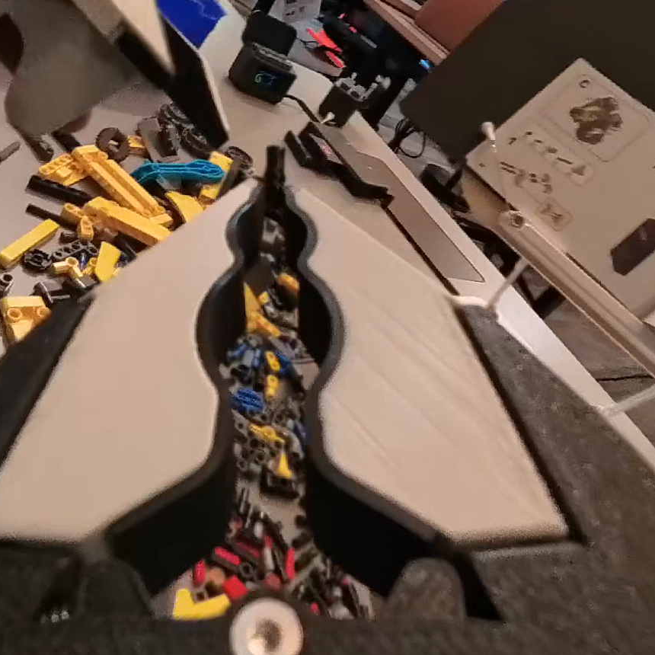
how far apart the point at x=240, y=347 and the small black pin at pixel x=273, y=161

25.8 cm

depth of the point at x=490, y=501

7.2 cm

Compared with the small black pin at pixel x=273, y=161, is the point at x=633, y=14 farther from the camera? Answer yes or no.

Yes

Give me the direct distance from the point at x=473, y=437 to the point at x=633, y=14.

55.0 cm

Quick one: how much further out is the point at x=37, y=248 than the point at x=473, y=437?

27.8 cm

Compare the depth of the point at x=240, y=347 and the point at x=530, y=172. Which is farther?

The point at x=530, y=172

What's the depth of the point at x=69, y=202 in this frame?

40.4 cm

